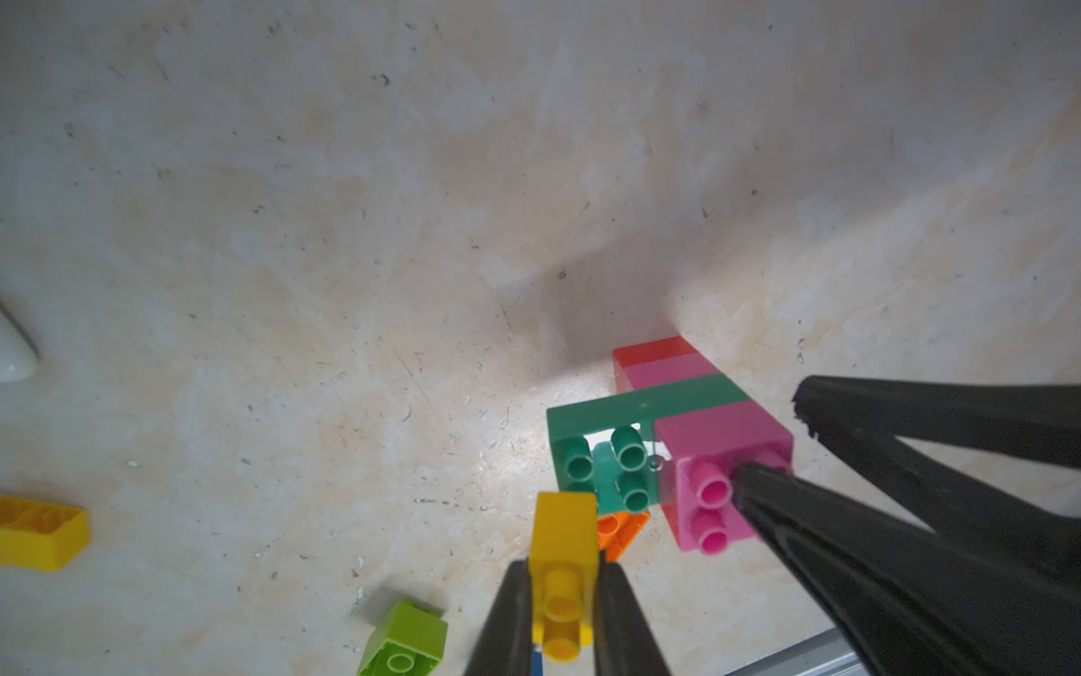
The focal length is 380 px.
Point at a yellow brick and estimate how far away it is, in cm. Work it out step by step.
Position in the image: (564, 561)
Edges: (531, 577), (597, 577)
Apparent size = 597 - 531 = 66 px
Physical size ~ 1.3 cm
Depth = focal length * physical size / apparent size = 380 * 1.3 / 66 = 7.5 cm
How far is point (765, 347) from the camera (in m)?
0.169
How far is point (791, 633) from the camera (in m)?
0.245
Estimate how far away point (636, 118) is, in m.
0.132
